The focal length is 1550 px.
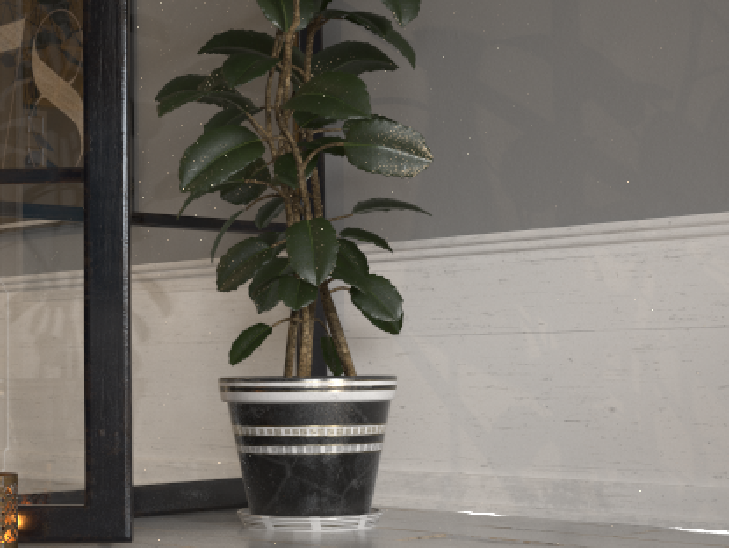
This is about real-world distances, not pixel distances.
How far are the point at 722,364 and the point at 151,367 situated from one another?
3.85ft

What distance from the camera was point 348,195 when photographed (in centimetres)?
368

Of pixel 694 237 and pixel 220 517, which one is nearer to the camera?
pixel 694 237

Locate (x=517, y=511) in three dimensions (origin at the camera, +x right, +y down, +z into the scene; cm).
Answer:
(32, 50, 328)

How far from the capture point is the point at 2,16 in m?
2.75

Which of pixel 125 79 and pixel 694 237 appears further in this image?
pixel 694 237

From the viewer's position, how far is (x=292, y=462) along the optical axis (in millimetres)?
2965

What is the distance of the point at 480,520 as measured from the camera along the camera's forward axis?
10.4 feet

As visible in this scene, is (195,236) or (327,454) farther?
(195,236)

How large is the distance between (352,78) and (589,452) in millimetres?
970

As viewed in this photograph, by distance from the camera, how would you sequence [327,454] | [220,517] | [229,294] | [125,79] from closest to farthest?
[125,79]
[327,454]
[220,517]
[229,294]

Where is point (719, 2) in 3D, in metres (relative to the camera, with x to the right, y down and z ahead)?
(0.67, -0.52, 3.04)

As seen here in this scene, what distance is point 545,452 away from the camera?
10.7ft

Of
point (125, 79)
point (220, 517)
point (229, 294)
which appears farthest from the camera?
point (229, 294)

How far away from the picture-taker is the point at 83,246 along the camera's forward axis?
8.95 feet

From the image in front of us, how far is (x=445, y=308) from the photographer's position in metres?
3.47

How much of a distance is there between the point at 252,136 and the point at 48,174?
391 mm

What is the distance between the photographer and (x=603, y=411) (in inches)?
125

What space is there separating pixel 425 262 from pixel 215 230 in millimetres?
478

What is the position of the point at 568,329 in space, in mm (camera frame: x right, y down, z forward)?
(416, 114, 3244)

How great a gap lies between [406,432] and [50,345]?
107 centimetres

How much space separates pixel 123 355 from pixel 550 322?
0.99 m

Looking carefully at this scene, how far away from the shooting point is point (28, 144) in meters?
2.74
